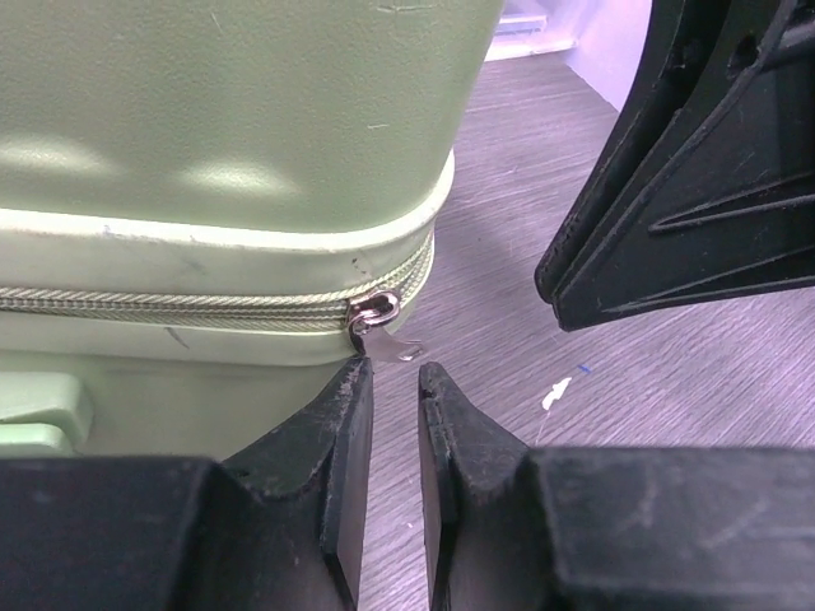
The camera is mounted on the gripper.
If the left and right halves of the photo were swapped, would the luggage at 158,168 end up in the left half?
no

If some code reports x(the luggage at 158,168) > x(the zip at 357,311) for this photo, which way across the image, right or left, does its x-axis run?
left

